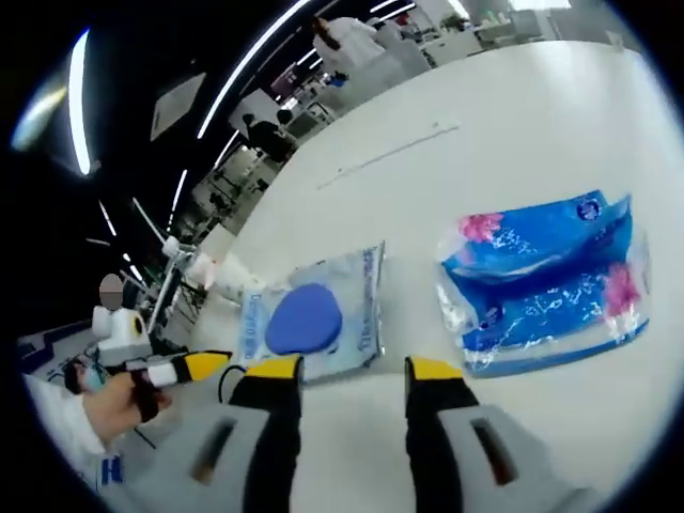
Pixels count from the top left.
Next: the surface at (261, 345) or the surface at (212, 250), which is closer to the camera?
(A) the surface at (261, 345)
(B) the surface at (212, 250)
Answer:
A
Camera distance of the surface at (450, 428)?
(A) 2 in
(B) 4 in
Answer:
A
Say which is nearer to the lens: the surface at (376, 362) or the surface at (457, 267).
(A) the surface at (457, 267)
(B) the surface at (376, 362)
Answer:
A
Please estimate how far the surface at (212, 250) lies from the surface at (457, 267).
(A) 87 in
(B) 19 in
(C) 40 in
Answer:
A
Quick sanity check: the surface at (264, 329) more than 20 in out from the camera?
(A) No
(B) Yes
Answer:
A
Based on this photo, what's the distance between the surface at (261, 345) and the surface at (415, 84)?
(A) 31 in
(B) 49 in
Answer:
A
